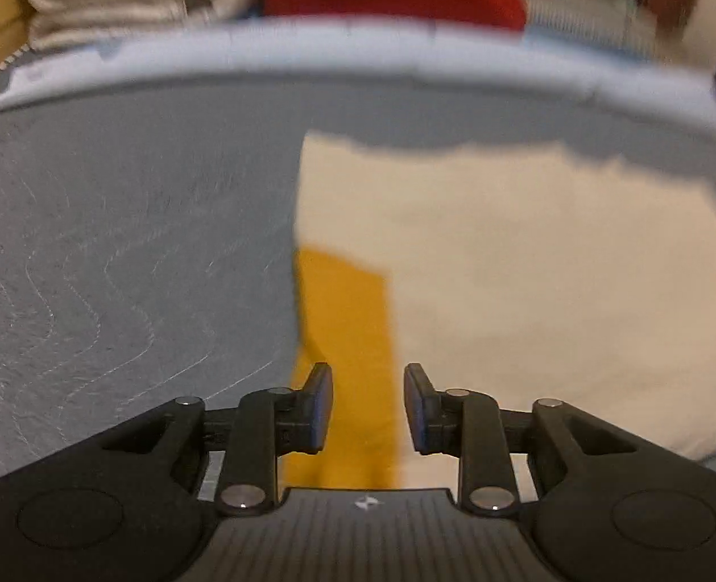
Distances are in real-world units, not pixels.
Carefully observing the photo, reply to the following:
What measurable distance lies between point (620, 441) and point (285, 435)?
0.076m

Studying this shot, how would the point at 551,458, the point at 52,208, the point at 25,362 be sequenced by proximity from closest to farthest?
the point at 551,458 < the point at 25,362 < the point at 52,208

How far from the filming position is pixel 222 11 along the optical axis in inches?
25.82

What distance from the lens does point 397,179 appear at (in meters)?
0.420

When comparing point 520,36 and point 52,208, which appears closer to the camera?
point 52,208

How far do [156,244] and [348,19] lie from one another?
617 mm

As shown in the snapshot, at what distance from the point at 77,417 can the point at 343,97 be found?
517 millimetres

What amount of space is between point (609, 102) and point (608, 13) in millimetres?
765

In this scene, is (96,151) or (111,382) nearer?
(111,382)

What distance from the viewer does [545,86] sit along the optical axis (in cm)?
69.5

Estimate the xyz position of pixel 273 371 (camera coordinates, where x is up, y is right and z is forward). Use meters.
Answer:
(-0.059, -0.062, 0.301)

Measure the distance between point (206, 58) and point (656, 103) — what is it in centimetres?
97.8

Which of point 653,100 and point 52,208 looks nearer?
point 52,208

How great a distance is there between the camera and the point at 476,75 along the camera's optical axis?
668 mm

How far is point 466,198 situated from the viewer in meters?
0.409

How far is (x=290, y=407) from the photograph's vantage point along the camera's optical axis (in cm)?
10.2

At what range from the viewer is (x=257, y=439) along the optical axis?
0.081 m

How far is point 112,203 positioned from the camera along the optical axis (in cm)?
38.0

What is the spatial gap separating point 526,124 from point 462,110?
4.24 inches

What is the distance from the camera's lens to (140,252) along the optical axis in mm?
351

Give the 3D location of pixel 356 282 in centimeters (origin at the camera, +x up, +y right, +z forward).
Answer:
(0.7, -0.1, 34.6)

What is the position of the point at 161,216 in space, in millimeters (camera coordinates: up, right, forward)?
(71, -194, 380)

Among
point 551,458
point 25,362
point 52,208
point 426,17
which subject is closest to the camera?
point 551,458
